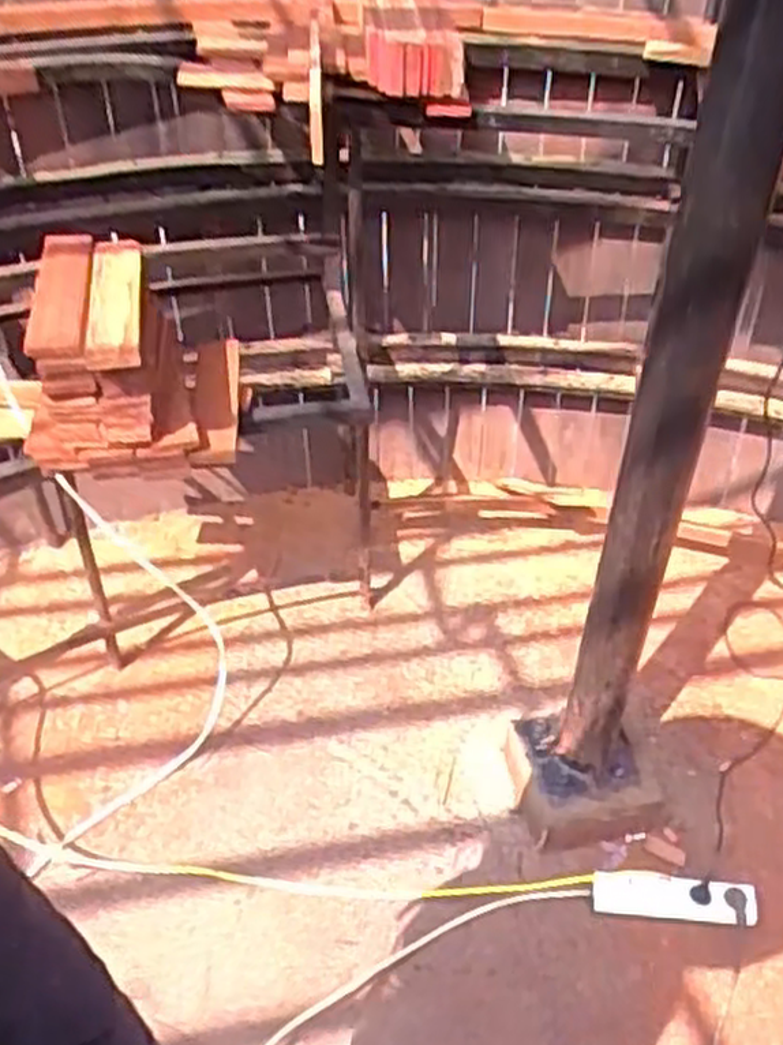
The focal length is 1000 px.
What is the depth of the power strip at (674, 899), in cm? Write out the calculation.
Edge pixels: (590, 890), (757, 906)
Real size ~ 25.0 cm
Size in pixels = sqrt((757 - 590)**2 + (906 - 890)**2) = 168 px
Depth = focal length * real size / size in pixels = 1000 * 25.0 / 168 = 148.8 cm
